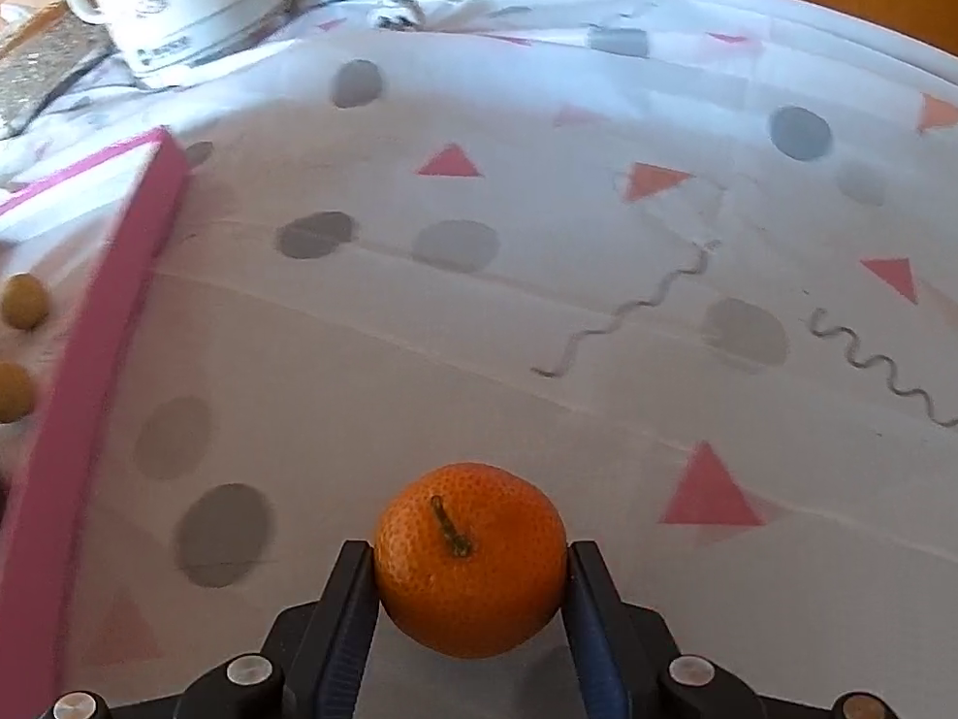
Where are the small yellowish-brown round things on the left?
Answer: They are in the tray with the pink rim.
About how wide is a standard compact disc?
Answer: A standard compact disc is about 12 centimetres wide.
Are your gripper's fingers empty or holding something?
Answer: Holding something
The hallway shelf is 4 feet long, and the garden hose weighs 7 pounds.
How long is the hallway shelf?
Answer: The hallway shelf is 4 feet long.
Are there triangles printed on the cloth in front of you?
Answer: Yes, the cloth has triangles printed on it.
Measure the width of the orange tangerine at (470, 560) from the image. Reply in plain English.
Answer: From the image, the width of the orange tangerine at (470, 560) is estimated at 0.036 m.
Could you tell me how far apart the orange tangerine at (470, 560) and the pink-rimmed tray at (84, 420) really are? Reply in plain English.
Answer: The actual distance between the orange tangerine at (470, 560) and the pink-rimmed tray at (84, 420) is close to 0.143 m.
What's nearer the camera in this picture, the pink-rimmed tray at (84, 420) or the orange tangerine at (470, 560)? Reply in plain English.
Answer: The nearer to the camera, of the pink-rimmed tray at (84, 420) and the orange tangerine at (470, 560), is the orange tangerine.
